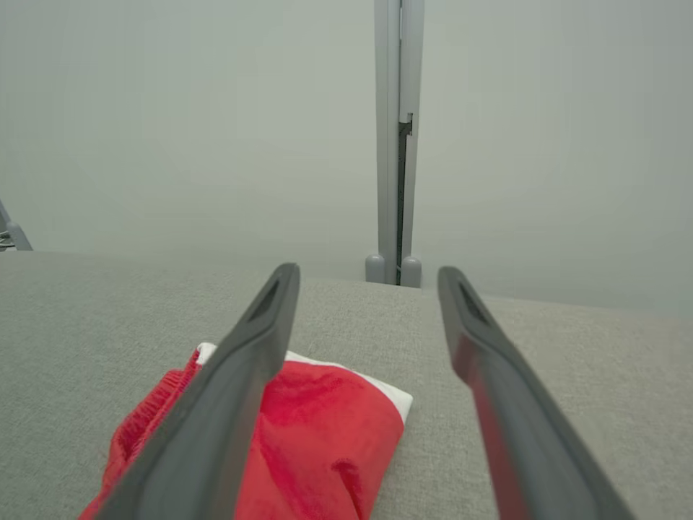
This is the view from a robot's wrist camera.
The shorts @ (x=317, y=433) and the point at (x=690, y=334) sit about 0.350 m from each other.
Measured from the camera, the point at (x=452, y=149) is 0.533 m away.
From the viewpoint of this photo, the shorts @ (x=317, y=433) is 0.185 m away.
